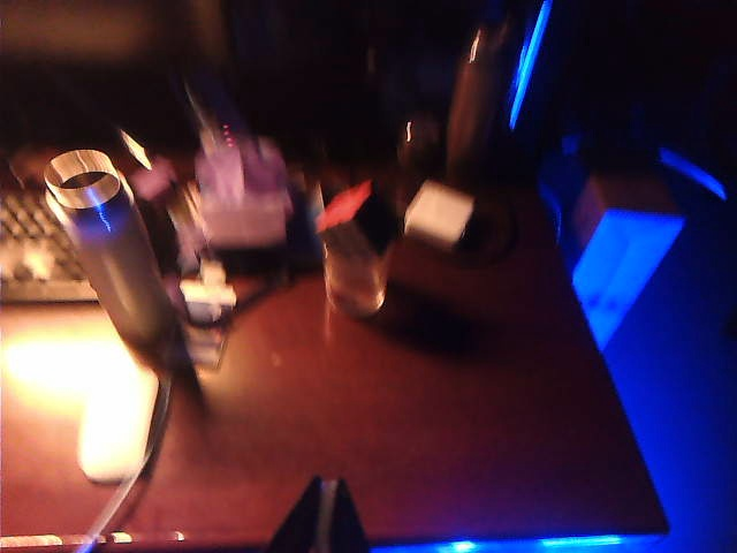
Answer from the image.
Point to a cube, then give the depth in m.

<358, 220>, 0.53 meters

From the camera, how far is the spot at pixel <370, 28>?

~0.90 meters.

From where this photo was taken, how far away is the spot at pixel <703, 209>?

~2.09 meters.

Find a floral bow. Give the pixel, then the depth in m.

Not in the image.

